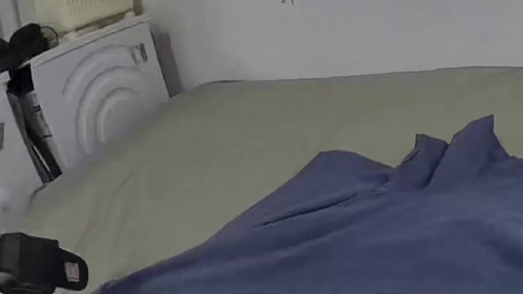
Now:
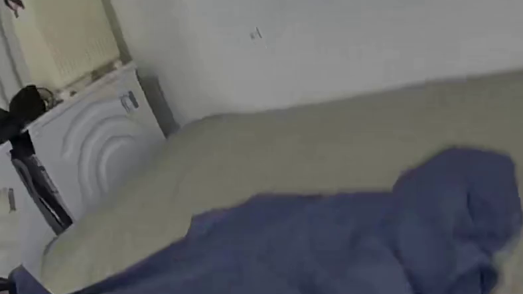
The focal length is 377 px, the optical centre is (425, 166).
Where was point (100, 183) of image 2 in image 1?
[97, 134]
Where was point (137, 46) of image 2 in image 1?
[153, 0]
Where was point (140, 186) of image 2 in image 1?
[146, 138]
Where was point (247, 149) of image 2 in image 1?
[275, 110]
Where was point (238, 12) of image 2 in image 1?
out of view
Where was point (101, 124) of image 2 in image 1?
[105, 72]
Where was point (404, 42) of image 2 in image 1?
[442, 26]
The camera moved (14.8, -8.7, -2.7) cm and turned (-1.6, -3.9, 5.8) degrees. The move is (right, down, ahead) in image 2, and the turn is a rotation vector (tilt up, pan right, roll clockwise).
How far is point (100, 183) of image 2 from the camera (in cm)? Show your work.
Match in image 1: (97, 134)
Lens distortion: too large to triangulate
Estimated depth ≈ 105.4 cm
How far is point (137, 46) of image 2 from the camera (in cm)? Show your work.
Match in image 1: (153, 0)
Lens distortion: too large to triangulate
Estimated depth ≈ 131.3 cm
